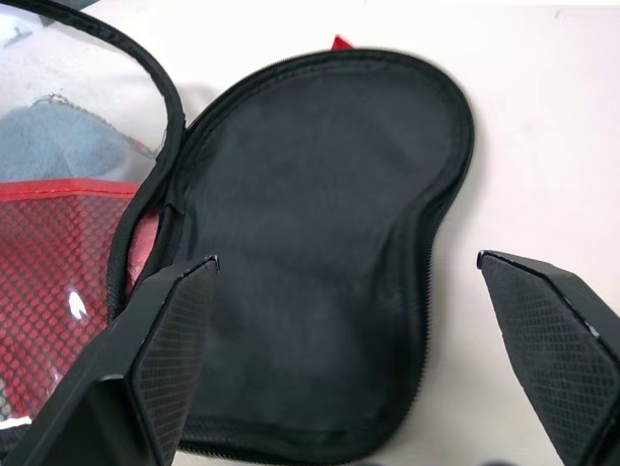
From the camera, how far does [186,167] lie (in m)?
0.24

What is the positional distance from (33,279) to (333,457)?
6.00 inches

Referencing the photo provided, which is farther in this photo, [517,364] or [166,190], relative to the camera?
[166,190]

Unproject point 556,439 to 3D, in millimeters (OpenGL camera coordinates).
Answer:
(45, -38, -74)

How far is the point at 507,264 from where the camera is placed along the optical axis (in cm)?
9.1

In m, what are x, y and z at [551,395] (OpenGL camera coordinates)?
(0.045, -0.031, -0.075)

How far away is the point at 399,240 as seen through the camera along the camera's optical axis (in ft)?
0.59

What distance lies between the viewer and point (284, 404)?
0.15 m

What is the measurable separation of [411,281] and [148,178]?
15.8 centimetres

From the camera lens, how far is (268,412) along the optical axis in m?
0.15

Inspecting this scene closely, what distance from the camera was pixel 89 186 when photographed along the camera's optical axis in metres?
0.21

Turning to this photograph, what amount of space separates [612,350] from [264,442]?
0.12m

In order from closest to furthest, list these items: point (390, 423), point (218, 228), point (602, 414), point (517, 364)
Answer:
point (602, 414) → point (517, 364) → point (390, 423) → point (218, 228)

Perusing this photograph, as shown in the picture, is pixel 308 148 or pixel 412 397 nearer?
pixel 412 397

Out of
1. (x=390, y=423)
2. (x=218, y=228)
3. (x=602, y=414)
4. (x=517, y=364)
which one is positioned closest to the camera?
(x=602, y=414)

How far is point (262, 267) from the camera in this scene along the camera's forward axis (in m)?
0.19

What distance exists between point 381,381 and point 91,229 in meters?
0.16

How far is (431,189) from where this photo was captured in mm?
194

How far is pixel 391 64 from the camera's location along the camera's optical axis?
0.27 metres

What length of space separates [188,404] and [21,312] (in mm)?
138

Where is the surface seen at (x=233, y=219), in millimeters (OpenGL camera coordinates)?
(-40, 7, -211)

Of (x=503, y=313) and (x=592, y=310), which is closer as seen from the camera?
(x=592, y=310)

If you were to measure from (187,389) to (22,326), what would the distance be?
0.14m
